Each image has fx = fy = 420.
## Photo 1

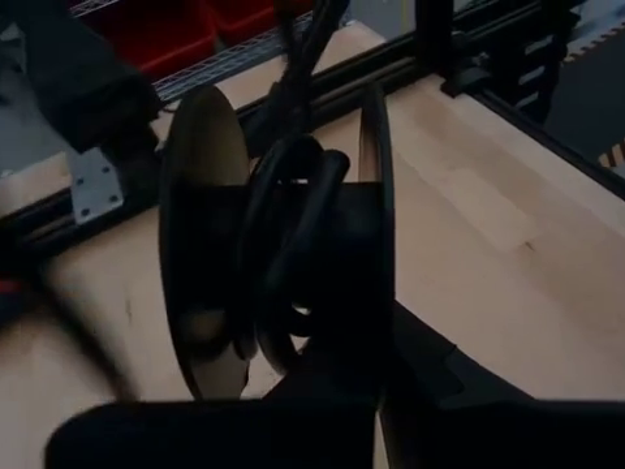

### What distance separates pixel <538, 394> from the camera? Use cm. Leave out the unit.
27.1

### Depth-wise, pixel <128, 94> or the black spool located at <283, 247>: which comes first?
black spool located at <283, 247>

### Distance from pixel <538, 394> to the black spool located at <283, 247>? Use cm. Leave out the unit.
25.7

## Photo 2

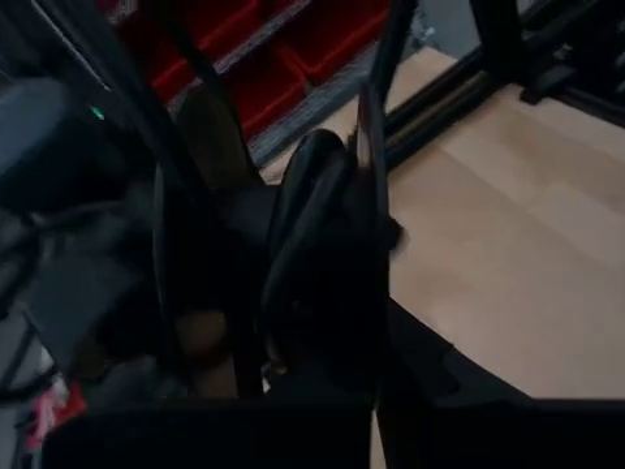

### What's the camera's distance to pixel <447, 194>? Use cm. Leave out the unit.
43.3

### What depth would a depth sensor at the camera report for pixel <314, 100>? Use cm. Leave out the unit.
186.1

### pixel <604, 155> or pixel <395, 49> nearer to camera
pixel <604, 155>

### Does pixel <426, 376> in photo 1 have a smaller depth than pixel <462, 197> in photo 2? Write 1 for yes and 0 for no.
1

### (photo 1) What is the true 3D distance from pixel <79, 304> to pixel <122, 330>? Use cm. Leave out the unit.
6.2

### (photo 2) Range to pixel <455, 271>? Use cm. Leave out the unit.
37.4

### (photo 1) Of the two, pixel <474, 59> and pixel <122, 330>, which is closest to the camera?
pixel <122, 330>

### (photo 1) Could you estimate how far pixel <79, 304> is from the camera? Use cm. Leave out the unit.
40.5

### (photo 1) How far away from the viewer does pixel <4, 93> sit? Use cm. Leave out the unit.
256.8

